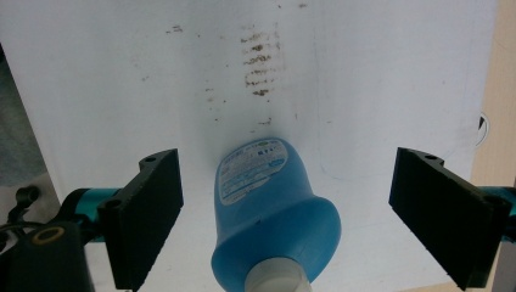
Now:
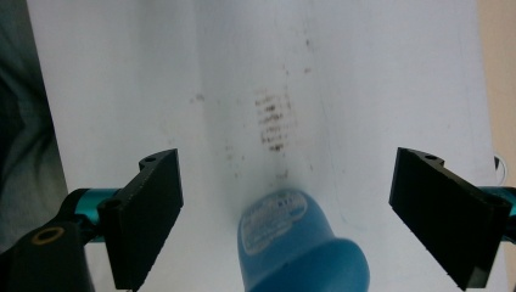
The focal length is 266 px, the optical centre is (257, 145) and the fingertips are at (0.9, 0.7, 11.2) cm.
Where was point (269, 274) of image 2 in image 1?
[242, 229]
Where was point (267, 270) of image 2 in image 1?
[240, 224]
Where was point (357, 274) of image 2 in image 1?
[328, 232]
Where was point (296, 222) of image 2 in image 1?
[274, 174]
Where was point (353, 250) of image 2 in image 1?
[328, 209]
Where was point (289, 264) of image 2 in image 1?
[261, 221]
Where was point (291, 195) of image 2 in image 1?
[272, 144]
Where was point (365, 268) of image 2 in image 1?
[338, 226]
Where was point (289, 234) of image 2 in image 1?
[265, 187]
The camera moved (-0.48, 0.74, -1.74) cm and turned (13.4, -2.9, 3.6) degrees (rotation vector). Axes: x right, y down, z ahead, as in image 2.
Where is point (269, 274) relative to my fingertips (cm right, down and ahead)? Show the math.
Same point in image 1: (242, 229)
Lens distortion: small
Corrected for the turn = (242, 229) rotated by (-13.4, 2.9, -3.6) degrees = (263, 305)
Disparity in y = 305 - 274 = 31 px
Pixels from centre = 305 - 145 = 160 px
Depth = (focal length * move down - pixels from centre * move ahead) / disparity = (266 * 0.74 - 160 * (-1.74)) / 31 = (196.84 - (-278.4)) / 31 = 475.24 / 31 = 15.3 cm
Right of the camera = (x - centre x) * depth / focal length = (269 - 257) * 15.3 / 266 = 0.7 cm
Down from the camera = (y - centre y) * depth / focal length = (274 - 145) * 15.3 / 266 = 7.4 cm
From the fingertips = (right, down, depth) - fingertips = (0.7, 7.4, 15.3) - (0.9, 0.7, 11.2) = (-0.2, 6.7, 4.1) cm
Between the fingers? no
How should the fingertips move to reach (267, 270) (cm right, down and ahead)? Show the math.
Same point in image 1: (240, 224)
Lens distortion: small
Corrected for the turn = (240, 224) rotated by (-13.4, 2.9, -3.6) degrees = (260, 299)
Disparity in y = 299 - 270 = 29 px
Pixels from centre = 299 - 145 = 154 px
Depth = (focal length * move down - pixels from centre * move ahead) / disparity = (266 * 0.74 - 154 * (-1.74)) / 29 = (196.84 - (-267.96)) / 29 = 464.8 / 29 = 16.0 cm
Right of the camera = (x - centre x) * depth / focal length = (267 - 257) * 16.0 / 266 = 0.6 cm
Down from the camera = (y - centre y) * depth / focal length = (270 - 145) * 16.0 / 266 = 7.5 cm
From the fingertips = (right, down, depth) - fingertips = (0.6, 7.5, 16.0) - (0.9, 0.7, 11.2) = (-0.3, 6.8, 4.8) cm
Between the fingers? no
